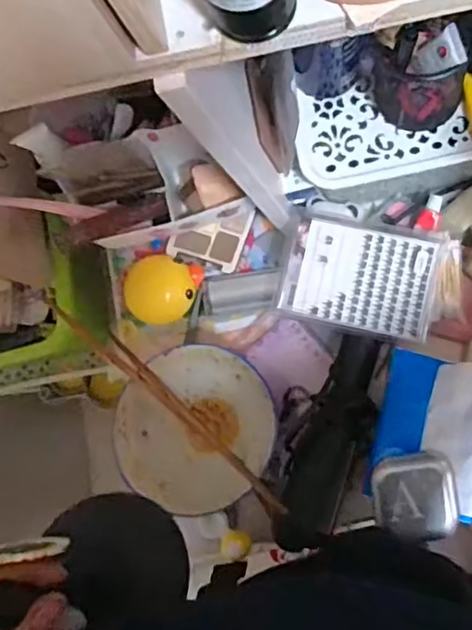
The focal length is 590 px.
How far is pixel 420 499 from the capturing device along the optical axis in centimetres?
47.5

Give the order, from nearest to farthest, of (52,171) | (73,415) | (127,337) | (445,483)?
(445,483) → (52,171) → (127,337) → (73,415)

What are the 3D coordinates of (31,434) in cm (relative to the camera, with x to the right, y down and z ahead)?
(-27.7, 16.7, 94.8)

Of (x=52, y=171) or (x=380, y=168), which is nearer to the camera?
(x=380, y=168)

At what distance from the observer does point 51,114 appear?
0.60 metres

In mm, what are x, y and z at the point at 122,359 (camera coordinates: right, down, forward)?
(-95, 38, 579)

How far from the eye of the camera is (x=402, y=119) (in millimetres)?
521

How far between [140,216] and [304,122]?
0.19 metres

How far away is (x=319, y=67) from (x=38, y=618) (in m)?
0.45

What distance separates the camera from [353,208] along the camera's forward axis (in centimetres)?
58.0

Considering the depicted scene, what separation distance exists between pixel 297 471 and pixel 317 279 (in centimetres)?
18.1

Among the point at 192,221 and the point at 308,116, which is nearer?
the point at 308,116

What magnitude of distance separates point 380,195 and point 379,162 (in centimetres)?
8.2

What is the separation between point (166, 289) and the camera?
63.5 cm

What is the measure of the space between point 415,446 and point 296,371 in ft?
0.52

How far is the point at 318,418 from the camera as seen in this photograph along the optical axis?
57.3cm

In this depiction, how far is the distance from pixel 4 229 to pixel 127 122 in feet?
0.54

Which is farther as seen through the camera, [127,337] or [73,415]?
[73,415]

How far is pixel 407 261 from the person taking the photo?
542 millimetres

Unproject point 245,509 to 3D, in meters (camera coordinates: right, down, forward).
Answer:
(0.018, 0.192, 0.615)

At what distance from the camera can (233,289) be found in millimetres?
619

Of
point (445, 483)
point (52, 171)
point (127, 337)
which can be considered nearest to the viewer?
point (445, 483)

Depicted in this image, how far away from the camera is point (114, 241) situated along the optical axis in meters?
0.63
